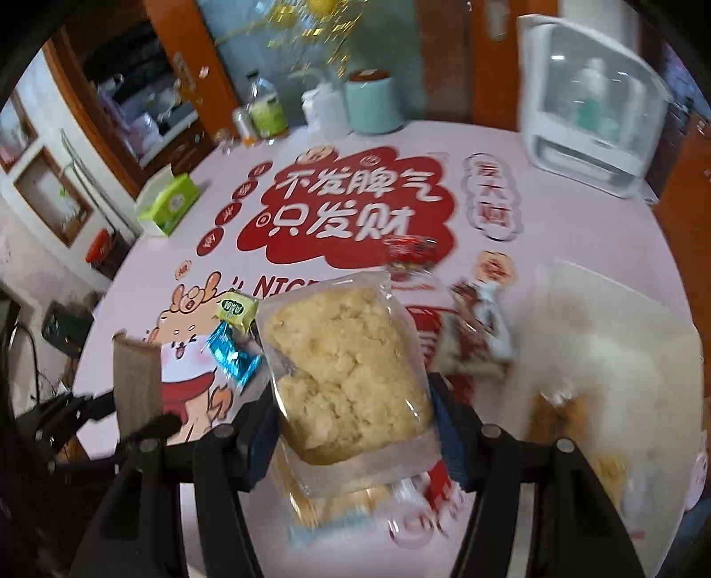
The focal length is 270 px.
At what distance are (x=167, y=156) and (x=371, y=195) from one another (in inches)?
55.91

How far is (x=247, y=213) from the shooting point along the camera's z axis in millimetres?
428

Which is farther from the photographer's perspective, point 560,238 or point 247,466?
point 560,238

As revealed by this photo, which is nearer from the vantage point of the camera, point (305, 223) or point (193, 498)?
point (193, 498)

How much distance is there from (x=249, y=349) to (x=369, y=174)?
0.326 meters

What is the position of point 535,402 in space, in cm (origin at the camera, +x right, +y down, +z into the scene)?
(14.2, 7.6, 17.2)

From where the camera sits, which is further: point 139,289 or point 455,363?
point 139,289

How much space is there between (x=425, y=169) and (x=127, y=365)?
1.513ft

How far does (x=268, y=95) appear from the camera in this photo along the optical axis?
467 millimetres

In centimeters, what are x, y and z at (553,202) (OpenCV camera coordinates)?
(31.3, -16.4, 32.3)

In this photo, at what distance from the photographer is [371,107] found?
42.8 cm

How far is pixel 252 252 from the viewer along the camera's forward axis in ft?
1.229

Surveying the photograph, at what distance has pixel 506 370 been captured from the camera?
0.219 m

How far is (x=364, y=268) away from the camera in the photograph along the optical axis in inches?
12.66

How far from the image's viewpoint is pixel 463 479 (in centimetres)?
6.2

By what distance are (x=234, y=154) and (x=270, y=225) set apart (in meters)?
0.385

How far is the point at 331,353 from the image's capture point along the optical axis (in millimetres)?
99
